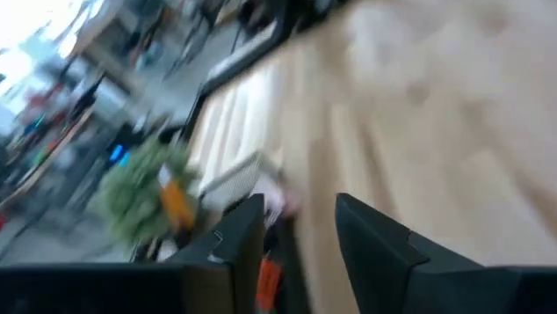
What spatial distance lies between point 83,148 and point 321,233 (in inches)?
159.04

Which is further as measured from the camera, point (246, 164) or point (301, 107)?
point (301, 107)

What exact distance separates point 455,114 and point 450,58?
9.6cm

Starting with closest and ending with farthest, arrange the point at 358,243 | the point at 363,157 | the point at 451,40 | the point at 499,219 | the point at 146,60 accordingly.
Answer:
the point at 358,243 < the point at 499,219 < the point at 363,157 < the point at 451,40 < the point at 146,60

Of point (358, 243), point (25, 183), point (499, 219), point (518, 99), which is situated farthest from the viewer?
point (25, 183)

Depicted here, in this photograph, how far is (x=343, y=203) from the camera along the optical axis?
0.312ft

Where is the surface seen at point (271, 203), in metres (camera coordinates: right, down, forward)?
(-0.008, 0.055, 0.336)

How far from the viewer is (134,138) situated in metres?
3.822

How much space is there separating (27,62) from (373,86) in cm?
472.9

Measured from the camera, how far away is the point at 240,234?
71 mm

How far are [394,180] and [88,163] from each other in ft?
13.249

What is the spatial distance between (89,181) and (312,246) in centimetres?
393.3

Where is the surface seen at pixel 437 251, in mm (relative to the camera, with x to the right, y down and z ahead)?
(36, 21, 63)

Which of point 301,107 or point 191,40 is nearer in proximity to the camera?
point 301,107

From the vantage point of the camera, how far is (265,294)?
10.02 inches

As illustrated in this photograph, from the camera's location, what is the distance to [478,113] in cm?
27.0

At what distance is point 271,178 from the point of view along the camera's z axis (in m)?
0.353

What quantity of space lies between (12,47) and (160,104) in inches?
72.09

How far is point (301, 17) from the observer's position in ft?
2.230

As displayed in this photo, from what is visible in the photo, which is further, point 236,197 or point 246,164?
point 236,197

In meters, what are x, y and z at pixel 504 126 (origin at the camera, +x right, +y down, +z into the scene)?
(0.199, -0.027, 0.247)

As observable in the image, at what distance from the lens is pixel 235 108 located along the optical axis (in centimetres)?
65.5

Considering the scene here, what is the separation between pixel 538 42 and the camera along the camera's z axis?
278 mm
